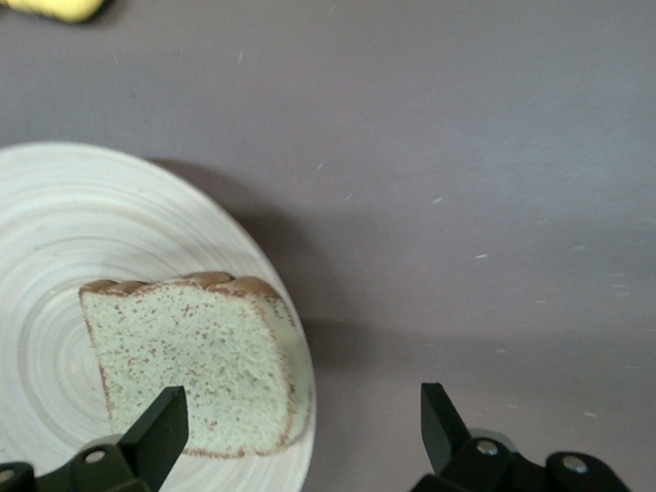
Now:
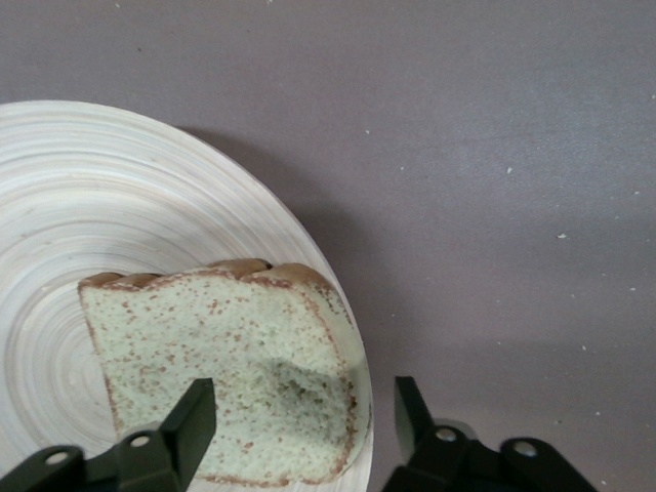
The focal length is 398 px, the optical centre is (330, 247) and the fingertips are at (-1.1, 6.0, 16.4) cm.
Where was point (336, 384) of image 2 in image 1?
[279, 374]
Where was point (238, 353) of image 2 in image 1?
[205, 348]
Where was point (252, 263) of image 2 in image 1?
[218, 276]
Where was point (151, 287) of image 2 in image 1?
[137, 293]
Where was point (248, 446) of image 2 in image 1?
[213, 424]
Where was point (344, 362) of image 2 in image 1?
[285, 356]
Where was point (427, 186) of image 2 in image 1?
[369, 211]
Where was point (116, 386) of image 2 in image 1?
[109, 374]
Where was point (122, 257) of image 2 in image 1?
[116, 267]
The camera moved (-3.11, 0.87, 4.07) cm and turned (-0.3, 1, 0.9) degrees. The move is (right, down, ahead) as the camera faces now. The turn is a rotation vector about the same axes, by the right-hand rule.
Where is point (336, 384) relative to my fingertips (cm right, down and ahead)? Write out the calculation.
In image 1: (279, 374)
Lens distortion: small
Corrected for the turn = (279, 374) rotated by (0.3, -1, -0.9) degrees = (274, 373)
Shift in x = 274 - 336 = -62 px
Pixels from centre = 274 - 330 = -56 px
Depth = (focal length * move right - pixels from centre * move ahead) / shift = (398 * (-3.11) - (-56) * 4.07) / (-62) = (-1237.78 - (-227.92)) / (-62) = -1009.86 / (-62) = 16.3 cm
Right of the camera = (x - centre x) * depth / focal length = (336 - 330) * 16.3 / 398 = 0.2 cm
Down from the camera = (y - centre y) * depth / focal length = (384 - 247) * 16.3 / 398 = 5.6 cm
From the fingertips = (right, down, depth) - fingertips = (0.2, 5.6, 16.3) - (-1.1, 6.0, 16.4) = (1.3, -0.4, -0.1) cm
If I closed now, would that point be between the fingertips? yes
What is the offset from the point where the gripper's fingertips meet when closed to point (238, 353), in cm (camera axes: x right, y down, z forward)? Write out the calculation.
In image 1: (205, 348)
Lens distortion: small
Corrected for the turn = (205, 348) rotated by (0.3, -1, -0.9) degrees = (199, 348)
Shift in x = 199 - 238 = -39 px
Pixels from centre = 199 - 330 = -131 px
Depth = (focal length * move right - pixels from centre * move ahead) / shift = (398 * (-3.11) - (-131) * 4.07) / (-39) = (-1237.78 - (-533.17)) / (-39) = -704.61 / (-39) = 18.1 cm
Right of the camera = (x - centre x) * depth / focal length = (238 - 330) * 18.1 / 398 = -4.2 cm
Down from the camera = (y - centre y) * depth / focal length = (353 - 247) * 18.1 / 398 = 4.8 cm
From the fingertips = (right, down, depth) - fingertips = (-4.2, 4.8, 18.1) - (-1.1, 6.0, 16.4) = (-3.1, -1.2, 1.7) cm
If I closed now, would that point be between the fingertips? no
